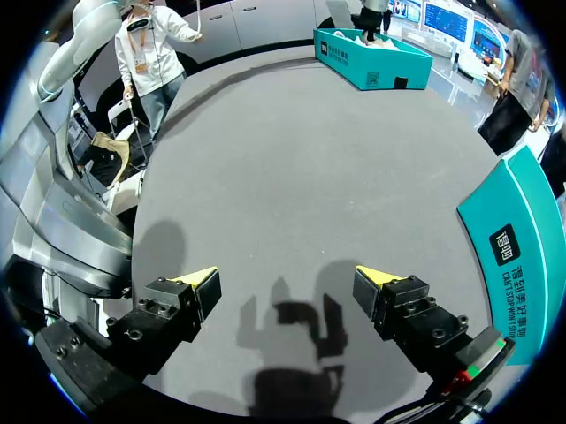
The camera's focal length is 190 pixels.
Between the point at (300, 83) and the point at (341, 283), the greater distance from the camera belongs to the point at (300, 83).
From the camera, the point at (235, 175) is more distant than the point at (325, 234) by 7.4 centimeters.
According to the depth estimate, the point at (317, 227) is 26.1 centimeters from the camera.
